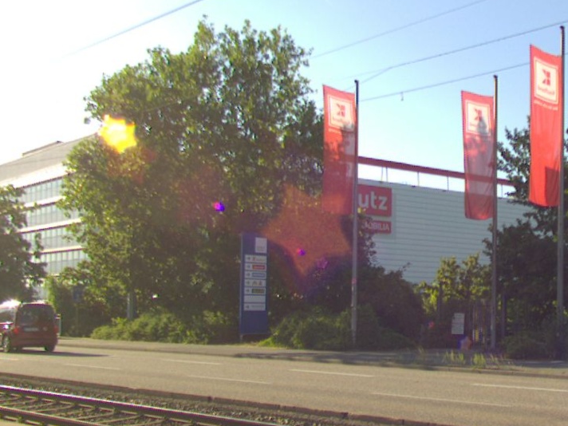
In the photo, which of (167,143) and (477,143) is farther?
(167,143)

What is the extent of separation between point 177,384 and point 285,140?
23.4m

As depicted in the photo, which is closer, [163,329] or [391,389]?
[391,389]

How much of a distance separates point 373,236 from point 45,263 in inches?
1717

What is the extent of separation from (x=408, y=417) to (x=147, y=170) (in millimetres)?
22920

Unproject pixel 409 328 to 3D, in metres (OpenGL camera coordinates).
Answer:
(5.96, -5.27, -36.99)

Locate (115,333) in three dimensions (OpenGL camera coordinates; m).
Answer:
(-8.72, -6.19, -42.80)

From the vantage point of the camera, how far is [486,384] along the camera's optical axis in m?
18.4

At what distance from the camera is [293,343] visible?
31530 millimetres

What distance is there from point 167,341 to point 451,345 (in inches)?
531

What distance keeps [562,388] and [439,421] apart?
7596 millimetres

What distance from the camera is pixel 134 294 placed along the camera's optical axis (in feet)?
132

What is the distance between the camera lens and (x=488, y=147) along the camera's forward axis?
28813 mm

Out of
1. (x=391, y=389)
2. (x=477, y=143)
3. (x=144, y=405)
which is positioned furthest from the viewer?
(x=477, y=143)

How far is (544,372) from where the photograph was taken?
20.1 meters

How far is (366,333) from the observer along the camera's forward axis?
2957cm

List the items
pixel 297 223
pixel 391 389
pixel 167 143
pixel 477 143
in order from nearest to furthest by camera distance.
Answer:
pixel 391 389 → pixel 477 143 → pixel 167 143 → pixel 297 223

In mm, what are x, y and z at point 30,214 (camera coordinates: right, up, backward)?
(-22949, -290, -76874)

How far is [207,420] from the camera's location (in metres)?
11.9

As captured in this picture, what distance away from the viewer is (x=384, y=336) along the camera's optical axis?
32.2 metres

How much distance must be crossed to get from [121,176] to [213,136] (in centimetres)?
488

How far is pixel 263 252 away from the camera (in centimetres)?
3609

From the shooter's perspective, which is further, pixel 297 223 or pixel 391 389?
pixel 297 223
